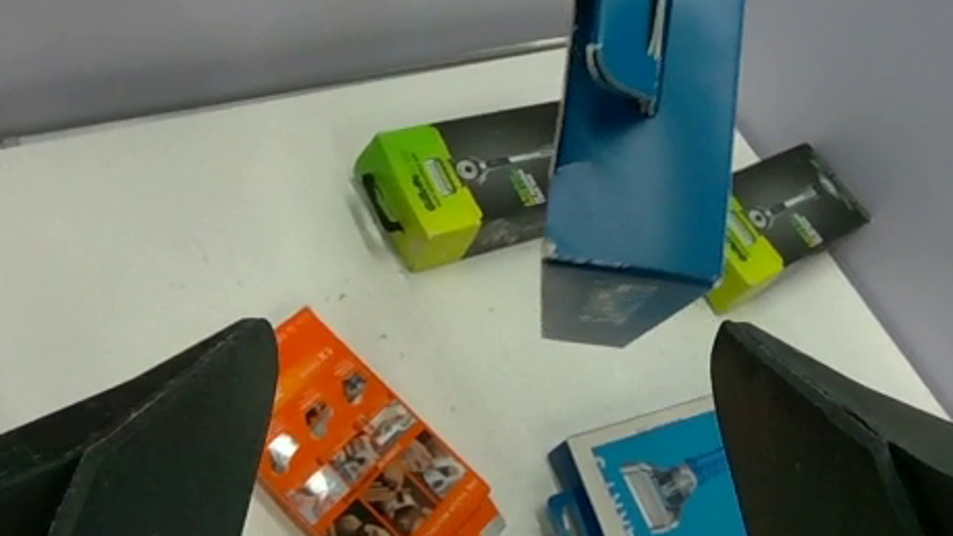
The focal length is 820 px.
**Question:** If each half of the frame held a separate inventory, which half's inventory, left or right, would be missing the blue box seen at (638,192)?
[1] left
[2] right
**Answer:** 1

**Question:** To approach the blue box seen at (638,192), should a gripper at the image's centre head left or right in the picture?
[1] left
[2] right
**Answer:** 2

